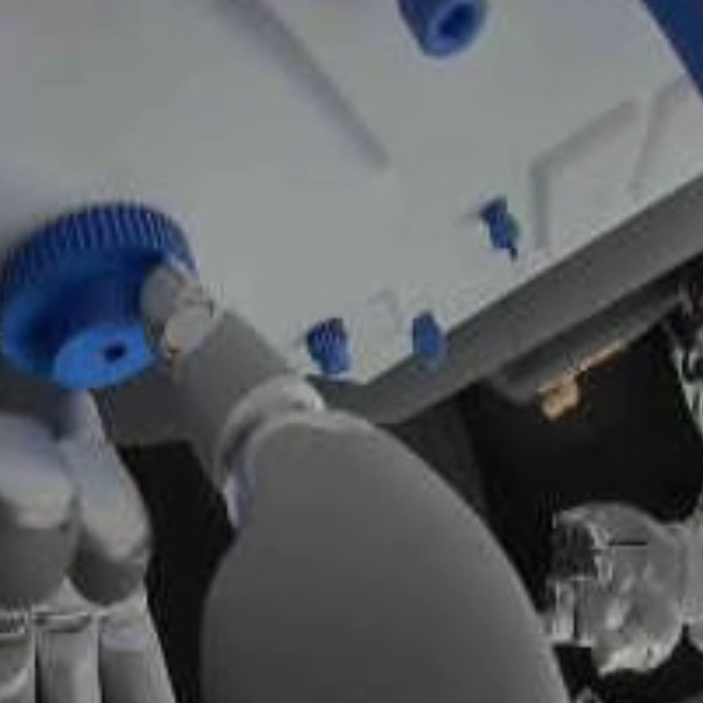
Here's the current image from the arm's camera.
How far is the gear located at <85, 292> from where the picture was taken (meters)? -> about 0.106 meters
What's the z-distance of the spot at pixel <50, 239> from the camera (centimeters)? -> about 9.7 centimeters
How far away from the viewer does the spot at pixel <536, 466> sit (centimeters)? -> about 275.1 centimeters
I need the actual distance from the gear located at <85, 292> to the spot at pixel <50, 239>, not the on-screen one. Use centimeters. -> about 1.4 centimeters
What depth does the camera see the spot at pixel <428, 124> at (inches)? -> about 5.7 inches
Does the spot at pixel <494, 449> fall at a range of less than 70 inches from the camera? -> no
